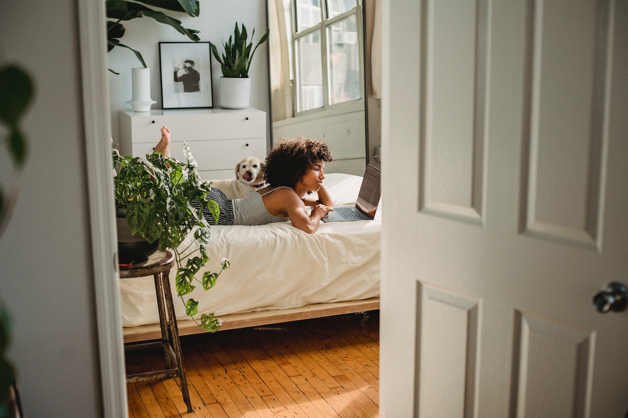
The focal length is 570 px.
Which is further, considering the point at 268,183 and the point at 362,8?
the point at 362,8

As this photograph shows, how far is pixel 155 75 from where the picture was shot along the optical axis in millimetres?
4621

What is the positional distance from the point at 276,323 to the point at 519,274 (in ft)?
6.01

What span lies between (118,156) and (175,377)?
3.58 feet

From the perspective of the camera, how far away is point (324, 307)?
9.25ft

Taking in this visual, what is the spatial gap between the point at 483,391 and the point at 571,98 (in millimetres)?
765

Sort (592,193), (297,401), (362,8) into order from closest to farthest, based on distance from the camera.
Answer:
(592,193)
(297,401)
(362,8)

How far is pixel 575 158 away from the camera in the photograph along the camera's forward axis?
1233mm

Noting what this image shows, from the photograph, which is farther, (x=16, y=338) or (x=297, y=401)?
(x=297, y=401)

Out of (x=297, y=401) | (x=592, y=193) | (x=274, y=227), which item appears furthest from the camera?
(x=274, y=227)

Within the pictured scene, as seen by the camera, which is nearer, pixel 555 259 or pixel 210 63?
pixel 555 259

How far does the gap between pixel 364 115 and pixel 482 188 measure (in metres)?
2.98

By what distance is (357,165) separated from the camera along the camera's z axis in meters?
4.44

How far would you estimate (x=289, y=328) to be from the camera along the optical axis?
3.15m

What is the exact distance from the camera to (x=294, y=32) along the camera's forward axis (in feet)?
15.3

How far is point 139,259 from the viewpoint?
215 centimetres

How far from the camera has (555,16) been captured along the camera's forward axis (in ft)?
4.05

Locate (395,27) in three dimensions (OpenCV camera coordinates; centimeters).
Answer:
(23, -51, 160)

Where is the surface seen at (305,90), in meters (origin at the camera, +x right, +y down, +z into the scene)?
(-0.07, -0.96, 4.66)

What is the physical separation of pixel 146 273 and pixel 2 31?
110 cm

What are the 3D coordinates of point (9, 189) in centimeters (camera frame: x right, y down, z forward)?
(-67, -4, 126)

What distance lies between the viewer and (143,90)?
171 inches

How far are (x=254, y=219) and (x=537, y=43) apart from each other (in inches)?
76.4
